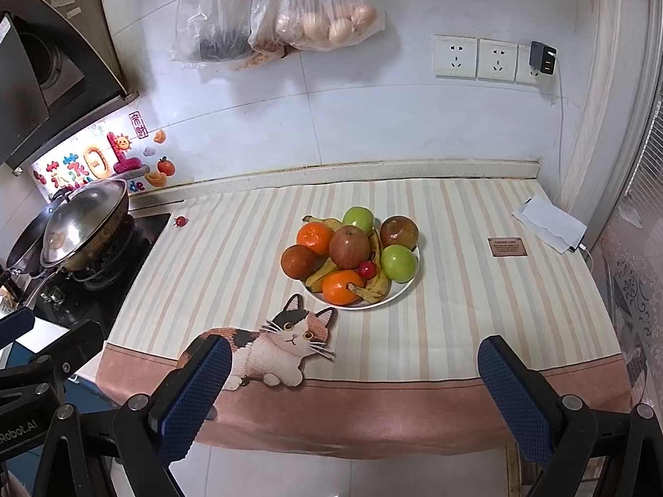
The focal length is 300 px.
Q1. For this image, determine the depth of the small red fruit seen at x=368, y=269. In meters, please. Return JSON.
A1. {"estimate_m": 0.464}

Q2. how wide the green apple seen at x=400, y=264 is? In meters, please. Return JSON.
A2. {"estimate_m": 0.062}

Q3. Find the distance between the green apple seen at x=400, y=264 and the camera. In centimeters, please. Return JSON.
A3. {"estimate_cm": 45.3}

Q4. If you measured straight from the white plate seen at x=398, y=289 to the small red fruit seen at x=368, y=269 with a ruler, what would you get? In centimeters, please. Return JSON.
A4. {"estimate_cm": 5.9}

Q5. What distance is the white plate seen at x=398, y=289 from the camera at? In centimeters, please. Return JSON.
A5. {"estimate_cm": 47.5}

